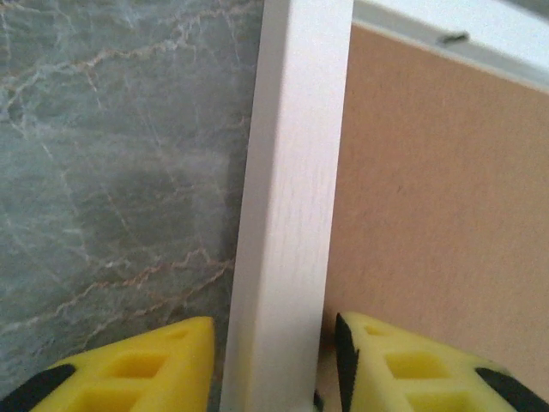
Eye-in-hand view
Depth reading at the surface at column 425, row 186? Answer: 11.6 cm
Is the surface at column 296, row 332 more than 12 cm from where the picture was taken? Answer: No
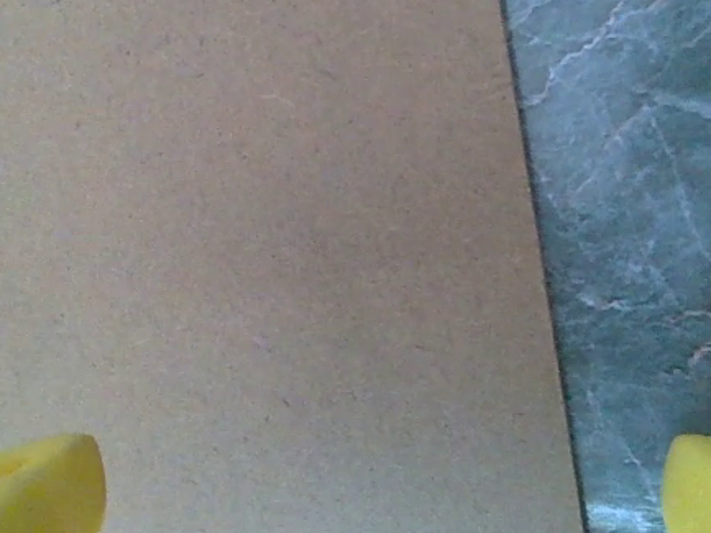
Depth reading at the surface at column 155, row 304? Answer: 13.3 cm
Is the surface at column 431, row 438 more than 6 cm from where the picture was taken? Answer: Yes
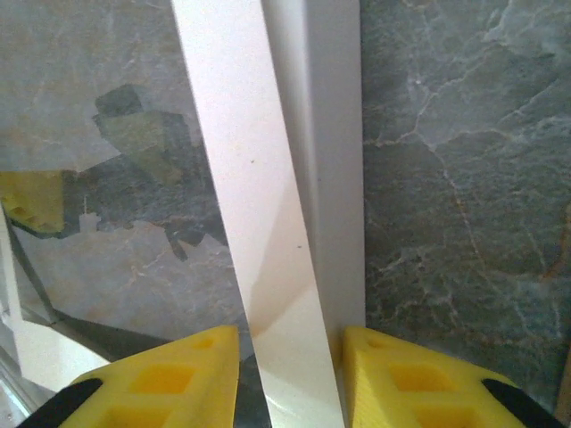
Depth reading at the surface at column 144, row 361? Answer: 7.1 cm
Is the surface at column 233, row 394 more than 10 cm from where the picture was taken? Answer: No
